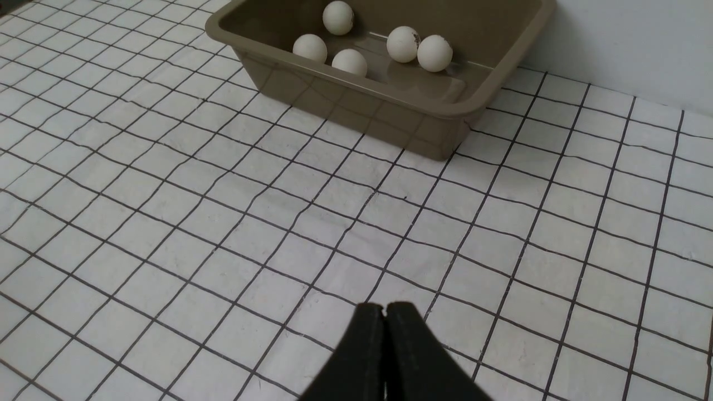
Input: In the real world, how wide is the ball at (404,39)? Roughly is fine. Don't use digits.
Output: thirty-eight millimetres
